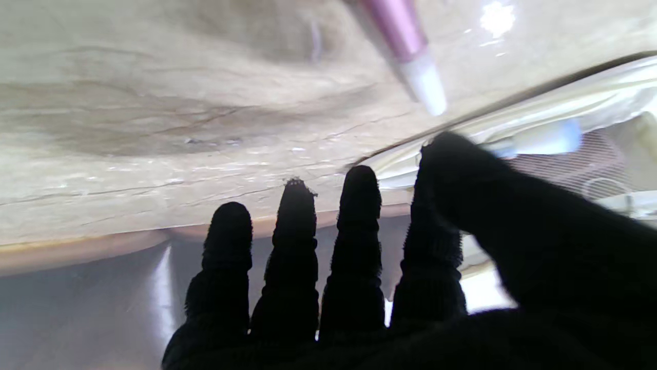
**The surface at (148, 140) — depth, in inches? A rough figure will do.**
6 inches

**Work out how far the surface at (66, 29) is from the camera's viewpoint. I need it in inches. A rough figure will do.**
3 inches

**How far is the surface at (40, 130) from me, looking through this camera, in inches? A rough figure will do.**
5 inches

